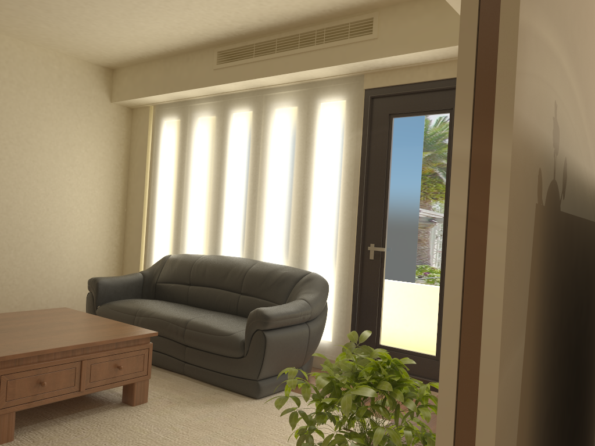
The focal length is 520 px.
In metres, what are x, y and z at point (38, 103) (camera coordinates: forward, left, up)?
(5.49, 2.77, 1.28)

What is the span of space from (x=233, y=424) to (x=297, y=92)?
9.85 ft

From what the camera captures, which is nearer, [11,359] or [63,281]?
[11,359]

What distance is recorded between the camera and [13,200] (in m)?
5.33

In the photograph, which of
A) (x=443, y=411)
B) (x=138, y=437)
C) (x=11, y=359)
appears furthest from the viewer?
(x=138, y=437)

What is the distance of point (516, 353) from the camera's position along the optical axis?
3.36 ft

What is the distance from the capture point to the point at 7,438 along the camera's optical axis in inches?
109

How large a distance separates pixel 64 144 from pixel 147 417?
12.1 feet

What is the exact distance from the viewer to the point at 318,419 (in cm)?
134

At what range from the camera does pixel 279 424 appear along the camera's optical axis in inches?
128

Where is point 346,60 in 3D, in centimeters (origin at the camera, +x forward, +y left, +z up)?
(420, -40, 133)

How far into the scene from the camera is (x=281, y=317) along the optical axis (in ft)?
12.2

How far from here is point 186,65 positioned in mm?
5384

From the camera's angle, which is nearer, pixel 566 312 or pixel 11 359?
pixel 566 312

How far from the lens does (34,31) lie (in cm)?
503

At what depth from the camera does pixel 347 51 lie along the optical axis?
4199mm

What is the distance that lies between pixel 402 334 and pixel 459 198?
133 inches

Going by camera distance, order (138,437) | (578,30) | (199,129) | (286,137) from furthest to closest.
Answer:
1. (199,129)
2. (286,137)
3. (138,437)
4. (578,30)

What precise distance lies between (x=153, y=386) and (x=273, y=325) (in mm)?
1034

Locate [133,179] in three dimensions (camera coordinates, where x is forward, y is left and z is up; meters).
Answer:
(6.35, 2.02, 0.53)

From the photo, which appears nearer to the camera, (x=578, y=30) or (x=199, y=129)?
(x=578, y=30)

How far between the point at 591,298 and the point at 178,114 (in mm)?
4912

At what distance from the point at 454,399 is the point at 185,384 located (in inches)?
130
